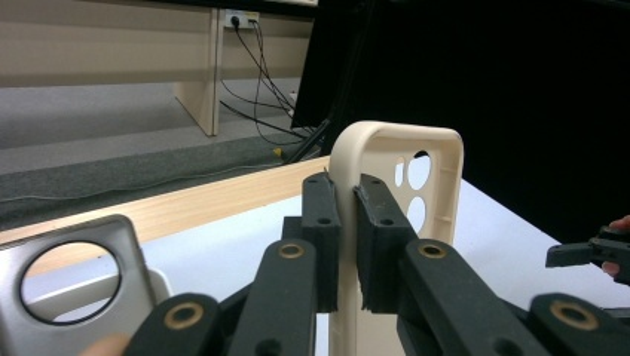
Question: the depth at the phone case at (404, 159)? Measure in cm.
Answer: 16.5 cm

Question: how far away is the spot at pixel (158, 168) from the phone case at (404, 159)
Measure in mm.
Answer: 1546 mm

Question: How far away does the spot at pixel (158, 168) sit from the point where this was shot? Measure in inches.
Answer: 59.1 in

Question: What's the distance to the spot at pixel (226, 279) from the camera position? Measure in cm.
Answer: 34.6 cm

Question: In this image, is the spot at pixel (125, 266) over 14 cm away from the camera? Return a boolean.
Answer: true

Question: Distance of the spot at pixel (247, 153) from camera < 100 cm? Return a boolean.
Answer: false

